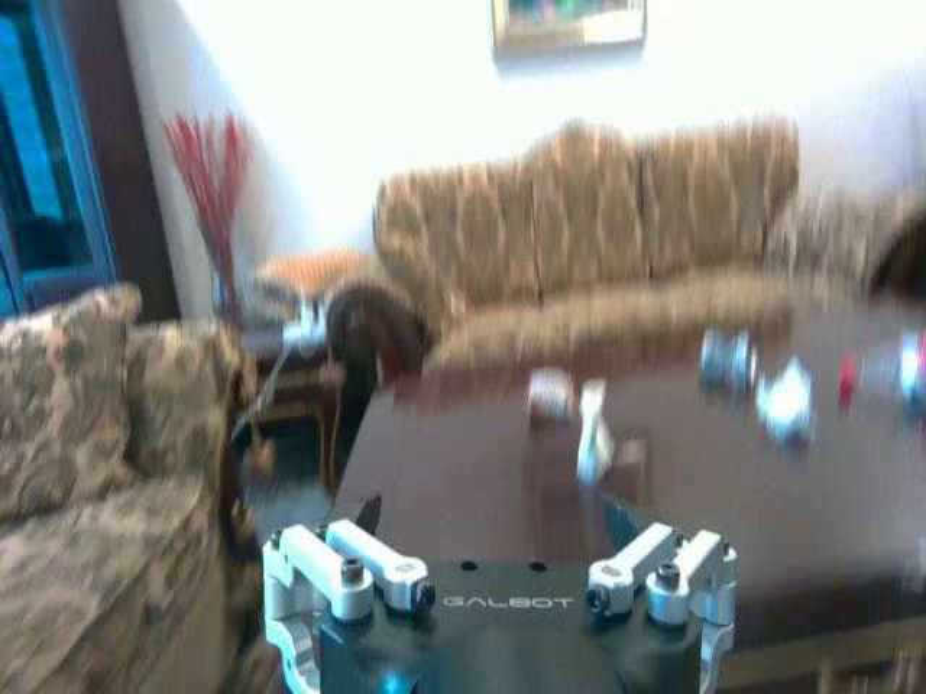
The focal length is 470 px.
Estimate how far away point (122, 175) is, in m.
2.17
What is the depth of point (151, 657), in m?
0.84
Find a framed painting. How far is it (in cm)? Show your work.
Position in the image: (547, 35)
Edge pixels: (494, 28), (644, 28)
Size in the image = 644 − 494 = 150 px
Physical size ≈ 76.6 cm
Depth = focal length × physical size / size in the image = 470 × 76.6 / 150 = 240.0 cm
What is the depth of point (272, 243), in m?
2.49
